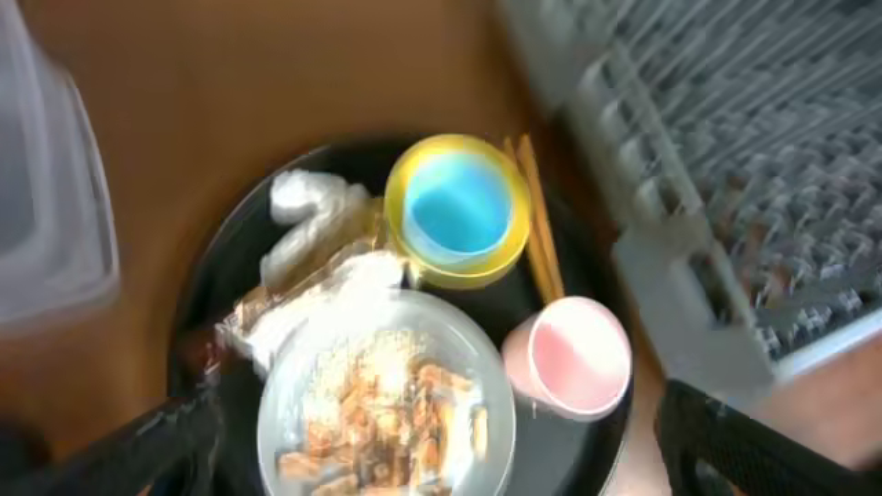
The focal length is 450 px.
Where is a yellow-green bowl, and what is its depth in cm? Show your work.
Pixel: (463, 277)
Endpoints: (385, 212), (529, 212)
Size in the image = 529 - 385 = 144 px
True size ≈ 11.0 cm
Depth = focal length * true size / size in the image = 450 * 11.0 / 144 = 34.4 cm
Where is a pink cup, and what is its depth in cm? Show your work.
Pixel: (565, 349)
Endpoints: (544, 403), (599, 305)
Size in the image = sqrt((599 - 544)^2 + (403 - 305)^2) = 112 px
True size ≈ 8.0 cm
Depth = focal length * true size / size in the image = 450 * 8.0 / 112 = 32.1 cm
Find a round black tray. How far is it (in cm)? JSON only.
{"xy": [565, 449], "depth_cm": 36.7}
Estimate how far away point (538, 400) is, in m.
0.34
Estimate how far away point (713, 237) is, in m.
0.35
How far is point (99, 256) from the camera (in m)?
0.32
